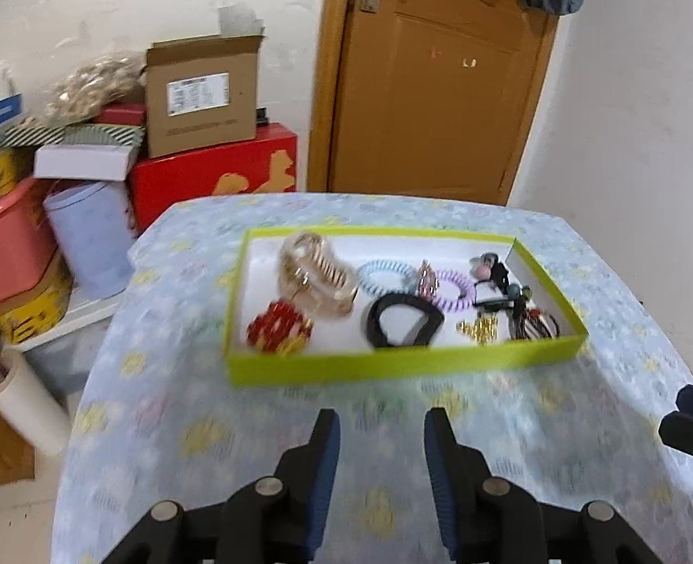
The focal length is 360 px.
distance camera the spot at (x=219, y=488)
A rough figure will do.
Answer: 164 mm
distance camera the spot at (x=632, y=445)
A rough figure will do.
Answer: 188 mm
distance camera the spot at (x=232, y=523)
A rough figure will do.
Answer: 59 mm
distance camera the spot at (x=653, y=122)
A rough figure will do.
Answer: 784 mm
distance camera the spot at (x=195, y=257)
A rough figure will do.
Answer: 337 mm
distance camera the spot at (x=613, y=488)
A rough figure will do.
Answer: 162 mm
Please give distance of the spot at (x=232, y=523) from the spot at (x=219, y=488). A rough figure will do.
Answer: 132 mm
